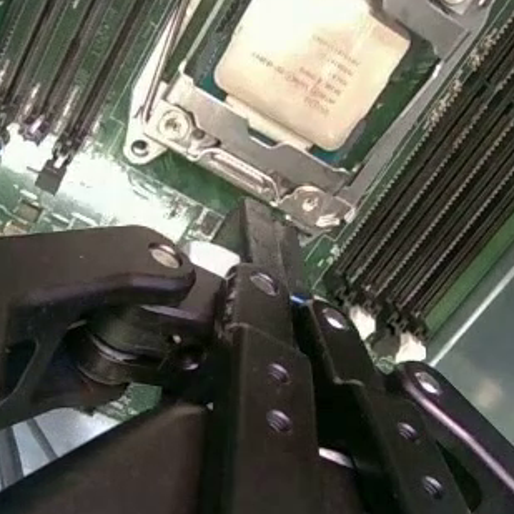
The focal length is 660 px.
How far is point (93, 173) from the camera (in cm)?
20.3
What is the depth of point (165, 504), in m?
0.071
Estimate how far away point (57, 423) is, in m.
0.262
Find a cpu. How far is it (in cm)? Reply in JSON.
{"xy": [310, 55], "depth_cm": 18.0}
